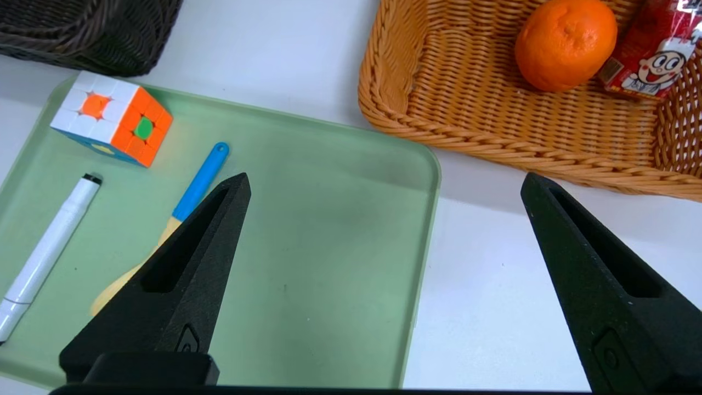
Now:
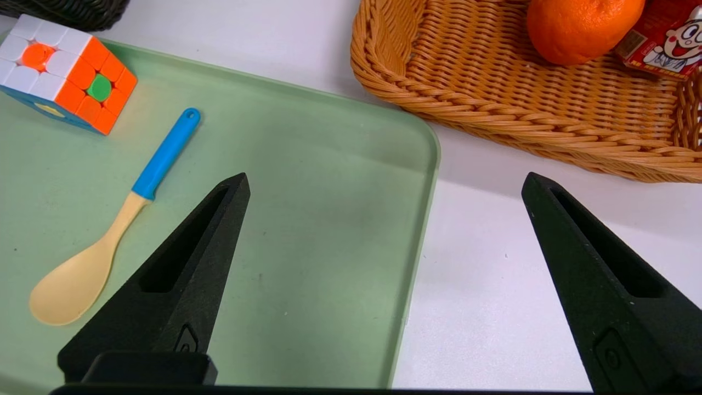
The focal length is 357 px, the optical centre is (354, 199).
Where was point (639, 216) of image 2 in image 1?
[627, 226]
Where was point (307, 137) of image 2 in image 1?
[322, 164]
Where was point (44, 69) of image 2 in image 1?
[100, 116]
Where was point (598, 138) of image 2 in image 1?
[575, 162]
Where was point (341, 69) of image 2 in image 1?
[351, 101]
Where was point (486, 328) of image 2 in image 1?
[487, 331]
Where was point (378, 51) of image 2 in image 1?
[382, 91]
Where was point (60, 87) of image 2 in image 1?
[114, 131]
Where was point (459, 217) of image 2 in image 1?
[460, 231]
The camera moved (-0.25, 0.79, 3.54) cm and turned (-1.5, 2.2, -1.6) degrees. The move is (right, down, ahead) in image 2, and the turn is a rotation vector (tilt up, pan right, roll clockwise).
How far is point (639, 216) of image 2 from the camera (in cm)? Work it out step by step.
Match in image 1: (627, 226)
Lens distortion: small
Corrected for the turn = (627, 226) rotated by (1.5, -2.2, 1.6) degrees = (605, 223)
Shift in x = 605 − 639 = -34 px
Pixels from centre = 605 − 354 = 251 px
Depth = (focal length × move right − pixels from centre × move ahead) ÷ shift = (357 × (-0.25) − 251 × 3.54) ÷ (-34) = (-89.25 − 888.54) ÷ (-34) = -977.79 ÷ (-34) = 28.8 cm
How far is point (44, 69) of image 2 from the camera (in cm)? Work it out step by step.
Match in image 1: (100, 116)
Lens distortion: small
Corrected for the turn = (100, 116) rotated by (1.5, -2.2, 1.6) degrees = (80, 96)
Shift in x = 80 − 44 = 36 px
Pixels from centre = 80 − 354 = -274 px
Depth = (focal length × move right − pixels from centre × move ahead) ÷ shift = (357 × (-0.25) − (-274) × 3.54) ÷ 36 = (-89.25 − (-969.96)) ÷ 36 = 880.71 ÷ 36 = 24.5 cm
